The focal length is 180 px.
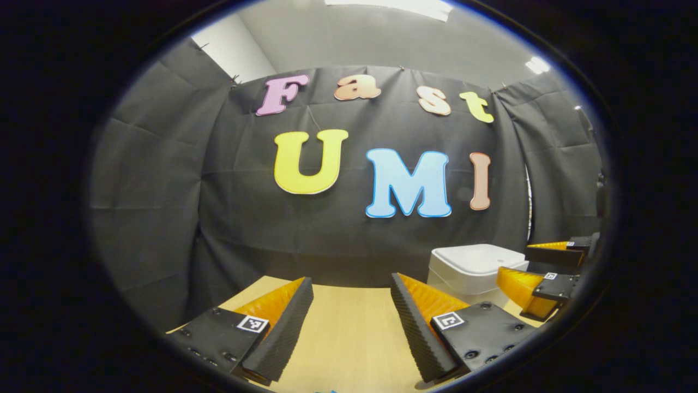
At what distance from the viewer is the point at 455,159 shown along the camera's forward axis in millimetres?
516

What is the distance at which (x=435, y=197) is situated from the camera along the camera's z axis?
0.505 metres

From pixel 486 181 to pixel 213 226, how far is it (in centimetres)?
112.7

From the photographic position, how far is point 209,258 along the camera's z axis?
577 millimetres

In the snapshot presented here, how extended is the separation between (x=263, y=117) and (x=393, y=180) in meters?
0.599

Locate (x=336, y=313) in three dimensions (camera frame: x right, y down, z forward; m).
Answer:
(-0.030, 0.316, 0.347)

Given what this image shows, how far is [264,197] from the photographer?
1.894ft

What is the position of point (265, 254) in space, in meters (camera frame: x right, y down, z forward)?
(-0.304, 0.227, 0.565)

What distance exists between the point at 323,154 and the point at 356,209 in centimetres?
23.7

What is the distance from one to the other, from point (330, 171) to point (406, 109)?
38.1 cm

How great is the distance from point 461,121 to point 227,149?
0.987 m

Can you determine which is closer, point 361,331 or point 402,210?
point 361,331

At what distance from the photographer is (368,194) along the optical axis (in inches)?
21.03

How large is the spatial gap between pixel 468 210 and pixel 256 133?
2.875 ft

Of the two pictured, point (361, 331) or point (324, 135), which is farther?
point (324, 135)

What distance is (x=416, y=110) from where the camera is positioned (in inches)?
20.81

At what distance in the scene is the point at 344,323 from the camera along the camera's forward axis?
0.300m

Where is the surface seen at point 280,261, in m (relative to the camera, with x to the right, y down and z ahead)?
(-0.245, 0.249, 0.557)

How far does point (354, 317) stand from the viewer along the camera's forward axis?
12.84 inches

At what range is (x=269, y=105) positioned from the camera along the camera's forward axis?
0.586 m
